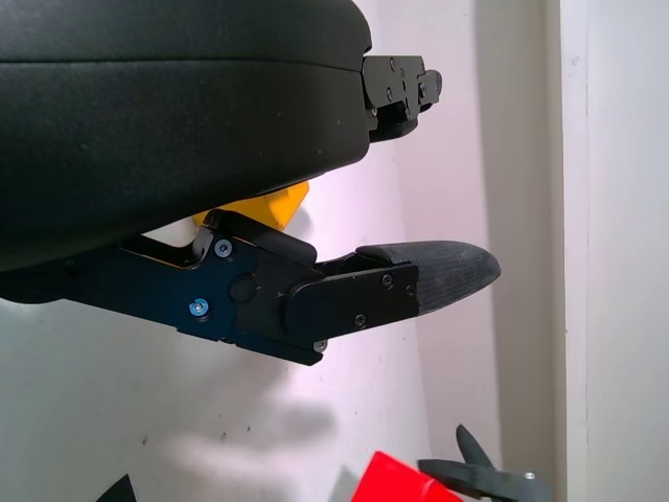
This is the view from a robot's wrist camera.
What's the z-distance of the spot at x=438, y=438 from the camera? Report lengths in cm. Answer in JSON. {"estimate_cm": 62.0}
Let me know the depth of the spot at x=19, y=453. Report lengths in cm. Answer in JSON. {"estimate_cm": 13.2}
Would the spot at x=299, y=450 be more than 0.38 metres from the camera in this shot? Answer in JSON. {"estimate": false}
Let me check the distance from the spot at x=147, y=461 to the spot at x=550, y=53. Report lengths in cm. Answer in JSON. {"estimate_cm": 50.1}
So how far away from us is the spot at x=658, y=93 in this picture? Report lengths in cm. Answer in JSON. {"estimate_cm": 42.0}
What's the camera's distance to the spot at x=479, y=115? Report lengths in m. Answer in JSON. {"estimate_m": 0.488}
